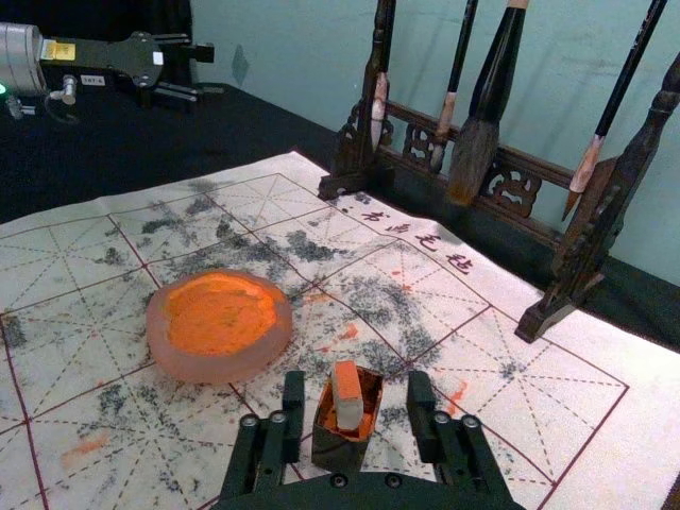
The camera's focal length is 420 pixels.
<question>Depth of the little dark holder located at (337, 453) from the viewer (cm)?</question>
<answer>19.5 cm</answer>
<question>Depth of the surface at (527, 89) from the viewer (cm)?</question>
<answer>41.5 cm</answer>
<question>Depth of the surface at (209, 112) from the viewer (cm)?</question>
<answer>69.1 cm</answer>
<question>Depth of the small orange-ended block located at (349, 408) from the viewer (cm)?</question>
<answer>17.2 cm</answer>
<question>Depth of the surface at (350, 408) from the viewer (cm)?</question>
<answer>17.2 cm</answer>
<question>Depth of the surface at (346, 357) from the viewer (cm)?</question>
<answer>27.3 cm</answer>
